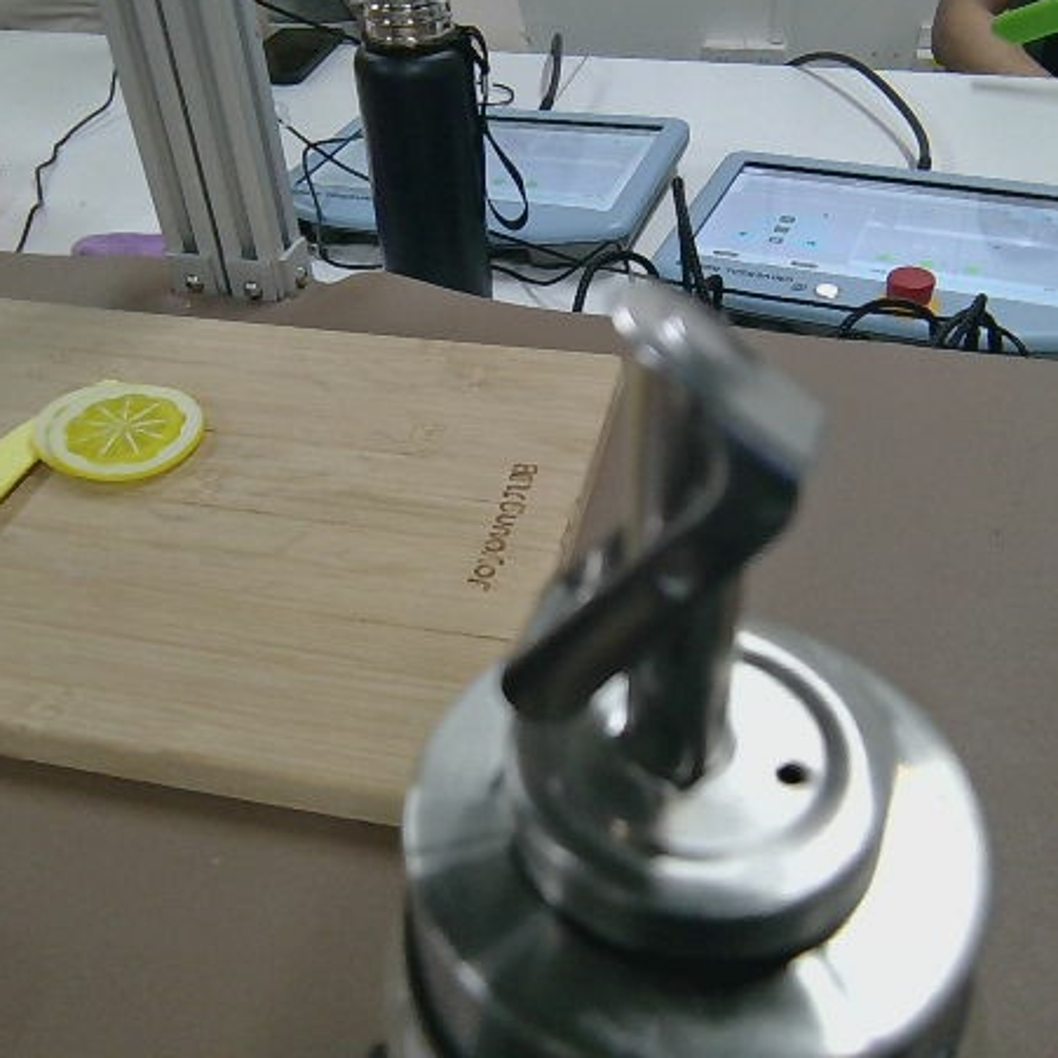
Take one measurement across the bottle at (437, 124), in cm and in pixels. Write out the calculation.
Physical size: about 6.8 cm
Opposite edges: (364, 133), (478, 120)
Size in pixels = sqrt((478 - 364)^2 + (133 - 120)^2) = 115 px
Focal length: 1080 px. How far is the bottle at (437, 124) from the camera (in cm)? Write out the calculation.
Distance = focal length * physical size / size in pixels = 1080 * 6.8 / 115 = 63.9 cm
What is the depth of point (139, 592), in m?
0.38
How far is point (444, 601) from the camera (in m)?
0.37
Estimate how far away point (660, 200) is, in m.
0.83
